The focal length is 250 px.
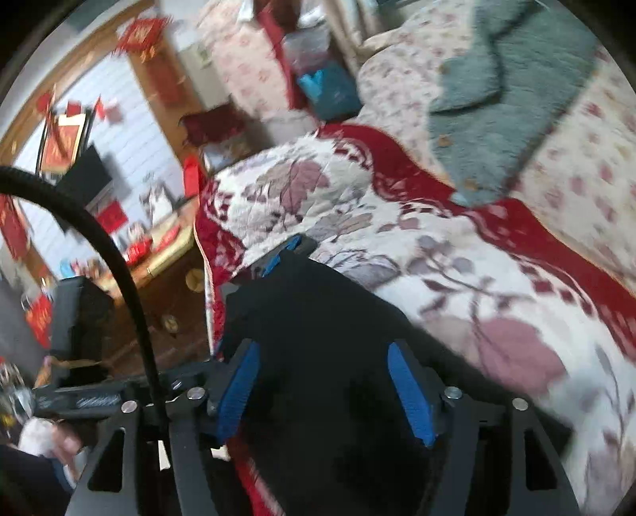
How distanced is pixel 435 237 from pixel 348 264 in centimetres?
10.8

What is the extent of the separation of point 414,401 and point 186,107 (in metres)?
2.022

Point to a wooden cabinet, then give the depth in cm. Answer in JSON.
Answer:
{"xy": [167, 294], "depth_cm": 69.8}

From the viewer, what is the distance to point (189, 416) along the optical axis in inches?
2.44

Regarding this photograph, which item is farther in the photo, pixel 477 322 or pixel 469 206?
pixel 469 206

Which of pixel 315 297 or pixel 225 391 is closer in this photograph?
pixel 225 391

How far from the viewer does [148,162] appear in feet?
4.505

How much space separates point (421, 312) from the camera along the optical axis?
0.668 ft

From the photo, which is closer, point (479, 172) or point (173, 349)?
point (479, 172)

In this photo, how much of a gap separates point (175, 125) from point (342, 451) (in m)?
1.971

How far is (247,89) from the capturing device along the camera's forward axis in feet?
3.738

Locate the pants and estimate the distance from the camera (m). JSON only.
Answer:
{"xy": [318, 341], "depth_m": 0.177}

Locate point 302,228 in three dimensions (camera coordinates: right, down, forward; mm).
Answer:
(-34, -99, 456)

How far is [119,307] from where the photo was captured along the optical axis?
2.074 feet

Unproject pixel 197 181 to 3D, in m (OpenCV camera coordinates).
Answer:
(-0.810, -0.659, 1.384)

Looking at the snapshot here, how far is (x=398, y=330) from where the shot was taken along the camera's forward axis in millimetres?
168

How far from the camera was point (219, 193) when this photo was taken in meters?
0.513

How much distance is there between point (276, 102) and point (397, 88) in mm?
993

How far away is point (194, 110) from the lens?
129.9 centimetres
